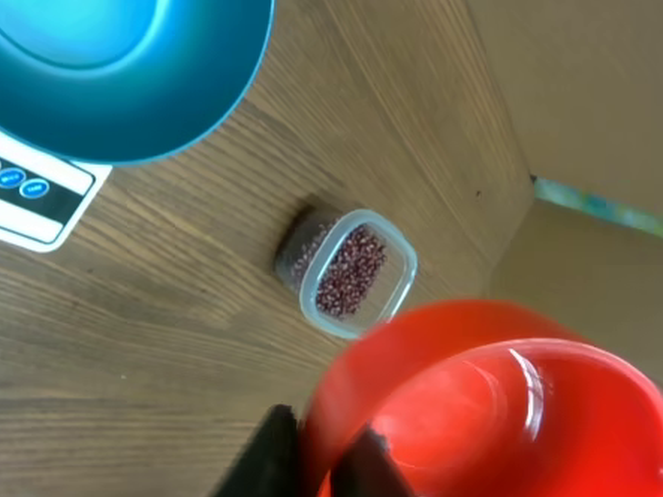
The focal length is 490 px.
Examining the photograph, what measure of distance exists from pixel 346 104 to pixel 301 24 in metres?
0.094

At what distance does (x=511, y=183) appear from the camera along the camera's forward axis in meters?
0.831

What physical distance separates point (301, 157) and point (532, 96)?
0.375 metres

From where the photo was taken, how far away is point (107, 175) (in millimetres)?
337

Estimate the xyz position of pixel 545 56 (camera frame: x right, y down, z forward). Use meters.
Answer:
(0.247, -0.222, 0.569)

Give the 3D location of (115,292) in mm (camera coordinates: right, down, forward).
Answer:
(-168, 34, 374)

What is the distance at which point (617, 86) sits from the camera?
54.8 cm

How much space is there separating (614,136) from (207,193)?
1.758 ft

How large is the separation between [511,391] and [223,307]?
1.241 ft

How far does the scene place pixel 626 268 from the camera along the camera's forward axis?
821 mm

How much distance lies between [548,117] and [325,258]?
44.1 centimetres

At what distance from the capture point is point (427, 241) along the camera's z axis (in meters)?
0.701

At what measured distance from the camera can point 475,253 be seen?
0.834 meters

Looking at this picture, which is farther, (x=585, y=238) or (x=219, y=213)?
(x=585, y=238)

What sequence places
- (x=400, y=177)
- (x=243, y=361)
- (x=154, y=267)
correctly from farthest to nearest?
(x=400, y=177) → (x=243, y=361) → (x=154, y=267)

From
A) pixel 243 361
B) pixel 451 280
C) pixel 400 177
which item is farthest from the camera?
pixel 451 280

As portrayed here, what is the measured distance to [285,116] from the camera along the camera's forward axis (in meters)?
0.430

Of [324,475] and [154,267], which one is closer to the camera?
[324,475]

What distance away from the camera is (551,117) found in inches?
26.72

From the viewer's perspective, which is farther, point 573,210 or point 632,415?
point 573,210

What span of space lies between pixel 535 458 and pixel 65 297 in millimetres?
334

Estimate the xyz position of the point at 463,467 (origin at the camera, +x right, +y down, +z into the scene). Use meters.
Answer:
(0.032, 0.054, 0.118)

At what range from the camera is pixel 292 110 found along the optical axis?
0.433 meters
